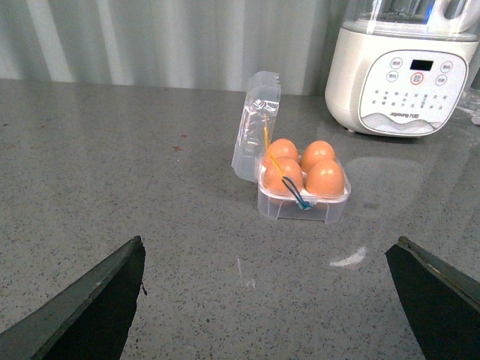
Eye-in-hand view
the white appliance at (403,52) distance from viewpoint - 43.2cm
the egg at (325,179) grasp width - 3.8cm
